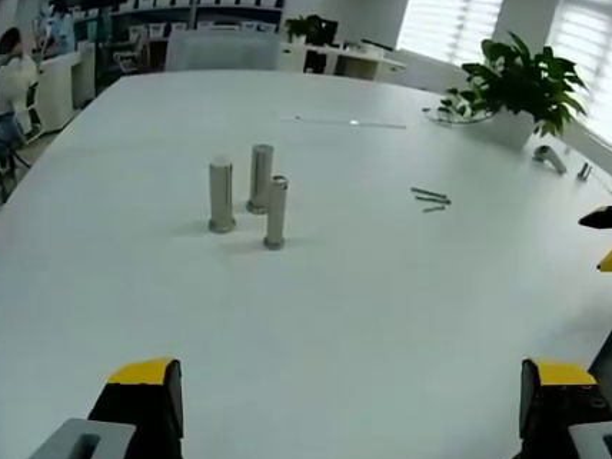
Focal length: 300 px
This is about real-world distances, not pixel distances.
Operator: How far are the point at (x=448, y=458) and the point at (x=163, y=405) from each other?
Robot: 6.3 inches.
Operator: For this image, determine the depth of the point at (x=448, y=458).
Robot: 5.0 inches.
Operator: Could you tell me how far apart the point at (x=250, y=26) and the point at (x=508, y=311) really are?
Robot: 211.4 inches.
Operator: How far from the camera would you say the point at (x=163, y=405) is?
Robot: 2.8 inches.
